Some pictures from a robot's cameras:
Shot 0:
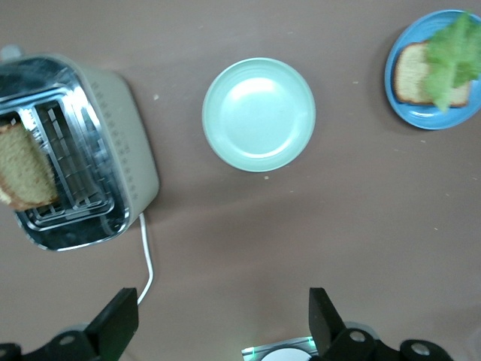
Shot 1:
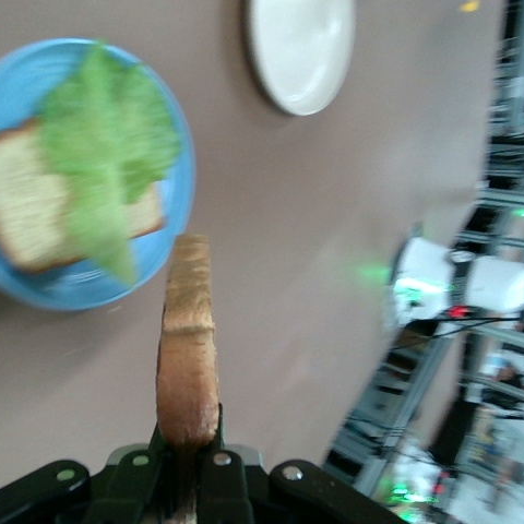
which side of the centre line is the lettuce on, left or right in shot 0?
Right.
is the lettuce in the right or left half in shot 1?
Left.
